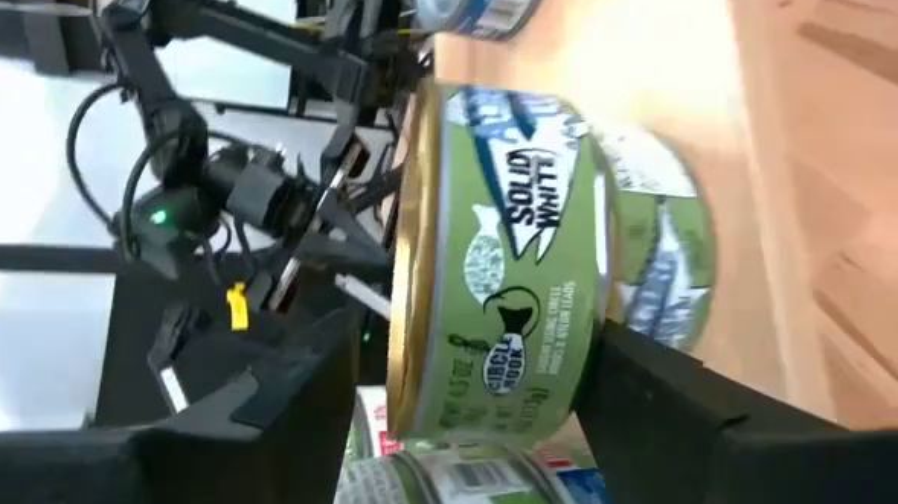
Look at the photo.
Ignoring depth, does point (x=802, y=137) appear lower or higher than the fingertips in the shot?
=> higher
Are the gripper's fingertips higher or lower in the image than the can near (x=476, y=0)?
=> lower
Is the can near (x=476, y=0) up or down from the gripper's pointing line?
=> up
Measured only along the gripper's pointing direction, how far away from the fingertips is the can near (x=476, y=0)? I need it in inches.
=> approximately 5.3 inches
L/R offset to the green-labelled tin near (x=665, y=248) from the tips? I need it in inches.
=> right: 1.9 inches
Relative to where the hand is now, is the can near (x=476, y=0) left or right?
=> right
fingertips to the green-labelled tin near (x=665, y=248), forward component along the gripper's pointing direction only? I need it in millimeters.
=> approximately 14 millimeters
